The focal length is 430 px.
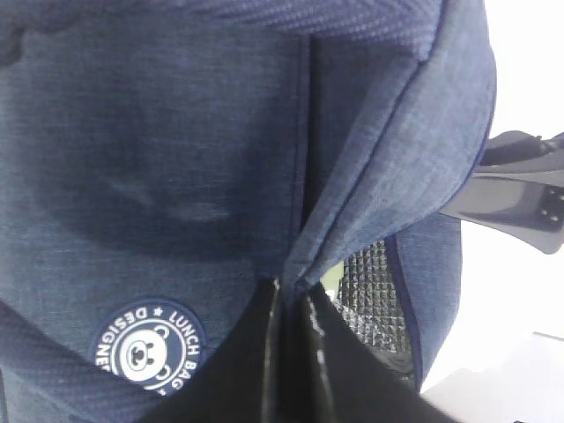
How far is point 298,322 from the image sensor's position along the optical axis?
0.102 metres

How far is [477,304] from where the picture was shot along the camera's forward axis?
572mm

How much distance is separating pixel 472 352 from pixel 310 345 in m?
0.565

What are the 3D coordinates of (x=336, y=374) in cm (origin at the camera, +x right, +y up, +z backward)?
(0.9, -3.0, -7.4)

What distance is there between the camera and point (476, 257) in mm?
565

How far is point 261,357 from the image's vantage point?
0.258 ft

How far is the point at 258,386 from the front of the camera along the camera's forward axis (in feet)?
0.228

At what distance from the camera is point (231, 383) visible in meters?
0.070

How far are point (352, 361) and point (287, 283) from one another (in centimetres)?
3.1

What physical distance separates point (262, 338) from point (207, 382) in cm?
1.7

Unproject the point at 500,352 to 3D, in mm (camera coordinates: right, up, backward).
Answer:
(313, -222, -626)

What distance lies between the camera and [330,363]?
0.253ft

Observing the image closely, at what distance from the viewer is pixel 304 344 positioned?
0.096m

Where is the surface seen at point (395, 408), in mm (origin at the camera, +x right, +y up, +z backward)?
(16, -31, -63)

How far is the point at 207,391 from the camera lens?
0.221 feet
